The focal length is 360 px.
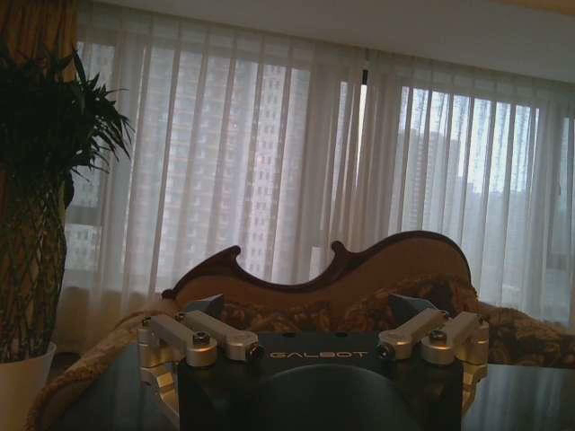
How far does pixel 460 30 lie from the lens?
78.86 inches

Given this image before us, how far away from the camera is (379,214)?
8.579ft

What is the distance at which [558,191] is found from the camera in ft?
9.13

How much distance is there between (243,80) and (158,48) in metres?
0.61

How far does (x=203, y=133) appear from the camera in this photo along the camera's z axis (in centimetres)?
242.0

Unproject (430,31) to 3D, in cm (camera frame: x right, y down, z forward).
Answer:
(83.3, -110.4, 206.2)

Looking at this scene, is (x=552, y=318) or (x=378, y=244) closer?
(x=378, y=244)

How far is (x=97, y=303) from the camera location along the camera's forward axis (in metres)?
2.35

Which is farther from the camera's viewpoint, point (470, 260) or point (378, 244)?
point (470, 260)

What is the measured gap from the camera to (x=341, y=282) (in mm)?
1917

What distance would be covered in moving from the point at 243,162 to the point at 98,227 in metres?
1.07

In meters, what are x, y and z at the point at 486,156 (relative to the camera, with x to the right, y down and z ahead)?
(1.529, -0.481, 2.717)

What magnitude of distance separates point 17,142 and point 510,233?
10.424 ft

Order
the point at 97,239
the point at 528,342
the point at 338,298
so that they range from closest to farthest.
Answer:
the point at 528,342
the point at 338,298
the point at 97,239

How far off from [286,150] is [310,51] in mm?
741

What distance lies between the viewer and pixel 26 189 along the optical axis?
1.55 m

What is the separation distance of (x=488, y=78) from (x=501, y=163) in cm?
67.7

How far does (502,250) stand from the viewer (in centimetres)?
271.3

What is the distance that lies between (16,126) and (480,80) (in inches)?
118.23

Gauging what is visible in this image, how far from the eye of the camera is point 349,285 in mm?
1896

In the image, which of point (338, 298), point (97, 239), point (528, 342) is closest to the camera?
point (528, 342)

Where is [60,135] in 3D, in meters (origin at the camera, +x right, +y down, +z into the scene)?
(-1.025, -0.372, 1.554)
